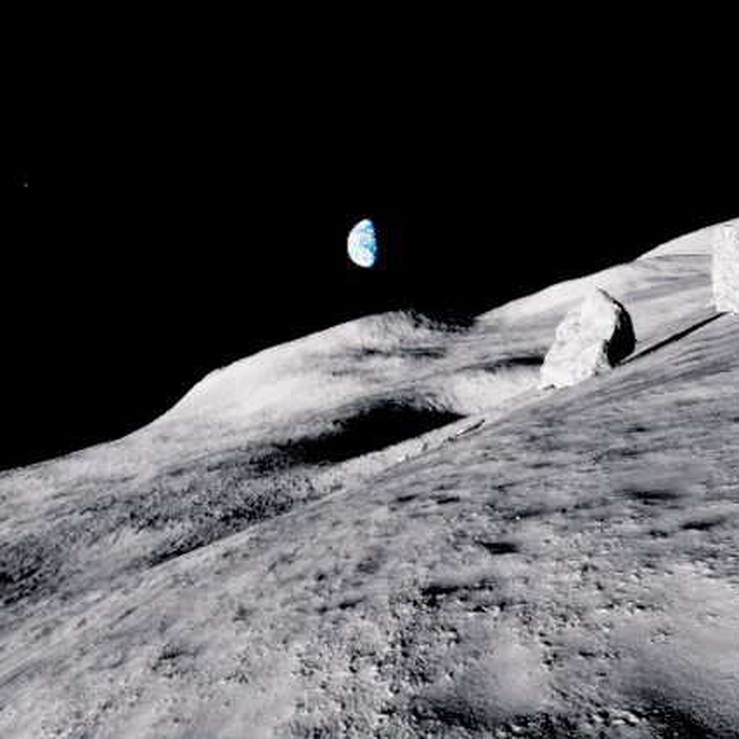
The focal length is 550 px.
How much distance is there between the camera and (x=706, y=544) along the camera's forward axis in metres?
4.94

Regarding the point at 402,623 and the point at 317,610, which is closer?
the point at 402,623

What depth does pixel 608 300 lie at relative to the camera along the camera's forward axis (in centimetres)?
3779

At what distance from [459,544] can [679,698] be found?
437 centimetres

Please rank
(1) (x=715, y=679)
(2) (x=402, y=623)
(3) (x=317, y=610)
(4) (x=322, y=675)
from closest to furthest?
(1) (x=715, y=679)
(4) (x=322, y=675)
(2) (x=402, y=623)
(3) (x=317, y=610)

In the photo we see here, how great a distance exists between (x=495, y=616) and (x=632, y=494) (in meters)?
2.92

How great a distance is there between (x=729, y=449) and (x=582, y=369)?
96.0ft

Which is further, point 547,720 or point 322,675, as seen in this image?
point 322,675

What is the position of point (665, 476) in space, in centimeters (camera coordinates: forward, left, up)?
(718, -394, -142)

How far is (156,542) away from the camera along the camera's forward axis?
68192mm

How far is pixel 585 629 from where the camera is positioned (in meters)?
4.44

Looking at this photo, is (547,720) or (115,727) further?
(115,727)

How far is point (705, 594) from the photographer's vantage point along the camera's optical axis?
4.24 m

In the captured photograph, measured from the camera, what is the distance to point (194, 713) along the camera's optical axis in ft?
19.0

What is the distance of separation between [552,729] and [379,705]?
152 centimetres

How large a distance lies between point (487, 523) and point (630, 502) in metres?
2.14

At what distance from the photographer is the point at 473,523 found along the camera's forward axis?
8409 mm

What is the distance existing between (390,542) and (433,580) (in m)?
2.71

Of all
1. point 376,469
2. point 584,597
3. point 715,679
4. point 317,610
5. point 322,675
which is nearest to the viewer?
point 715,679

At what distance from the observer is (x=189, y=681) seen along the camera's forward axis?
22.1 feet

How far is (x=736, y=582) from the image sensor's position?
13.9 ft

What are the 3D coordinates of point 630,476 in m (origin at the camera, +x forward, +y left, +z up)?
(7.75, -3.74, -1.52)

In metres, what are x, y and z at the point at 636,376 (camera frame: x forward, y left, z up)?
(19.48, -9.69, -0.26)
